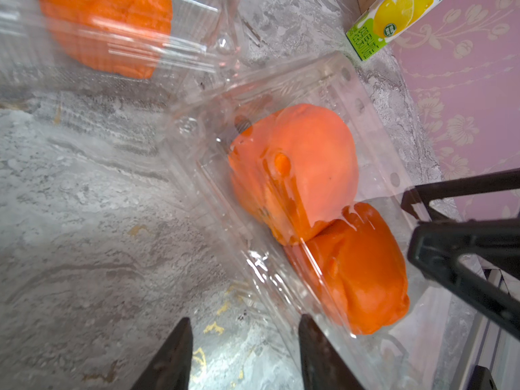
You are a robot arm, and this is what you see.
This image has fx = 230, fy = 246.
[request] What two moves in the plane perpendicular to the gripper's axis would put the TCP in line with the carton at (379, 28)? Tell me briefly.
[reply] 164 millimetres right and 137 millimetres up, roughly.
[request] Range to the carton at (379, 28)? Tell me briefly.
[reply] Estimated at 278 millimetres.
